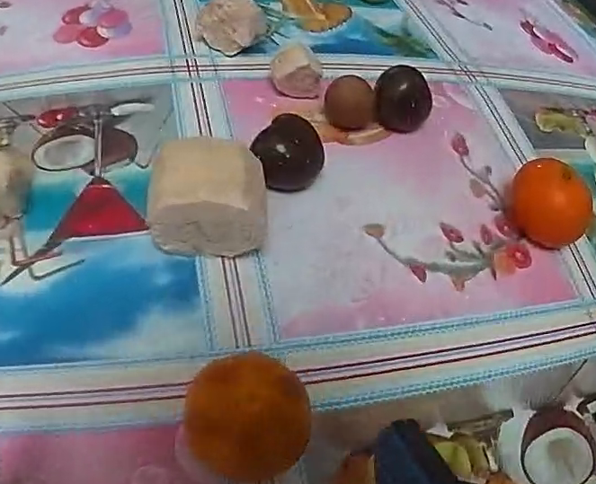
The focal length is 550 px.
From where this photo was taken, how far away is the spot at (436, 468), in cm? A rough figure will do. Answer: It's roughly 9 cm from the lens.
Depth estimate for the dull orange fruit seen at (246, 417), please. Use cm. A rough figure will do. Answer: 12 cm.
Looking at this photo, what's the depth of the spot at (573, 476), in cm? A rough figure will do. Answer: Its depth is about 15 cm.
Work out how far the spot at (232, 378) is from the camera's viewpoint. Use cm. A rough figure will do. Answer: 13 cm or so.
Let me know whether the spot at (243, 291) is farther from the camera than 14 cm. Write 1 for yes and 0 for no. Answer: 1
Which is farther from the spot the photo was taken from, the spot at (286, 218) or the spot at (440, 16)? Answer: Looks like the spot at (440, 16).
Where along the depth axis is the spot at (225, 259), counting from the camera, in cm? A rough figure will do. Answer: Around 18 cm.
